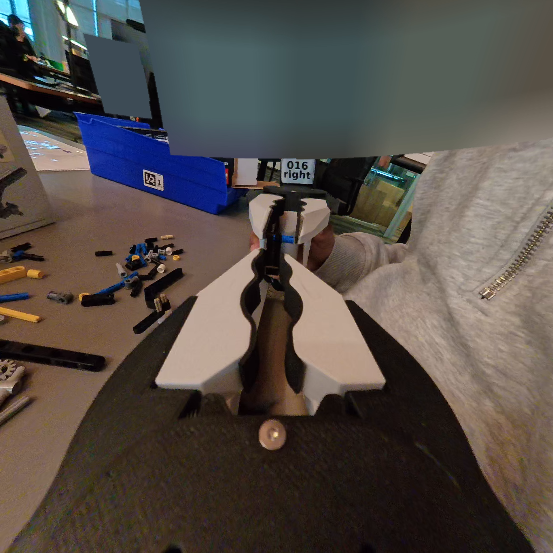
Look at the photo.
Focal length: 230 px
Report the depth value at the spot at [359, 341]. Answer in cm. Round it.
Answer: I'd say 8 centimeters.
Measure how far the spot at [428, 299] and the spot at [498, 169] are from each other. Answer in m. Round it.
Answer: Best guess: 0.09 meters.
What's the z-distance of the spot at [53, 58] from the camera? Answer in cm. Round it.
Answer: 424 centimeters or so.
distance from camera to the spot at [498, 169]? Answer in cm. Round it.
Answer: I'd say 13 centimeters.
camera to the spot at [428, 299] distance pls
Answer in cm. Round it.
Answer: Its depth is about 17 centimeters.
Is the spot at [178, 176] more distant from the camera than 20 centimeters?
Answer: yes
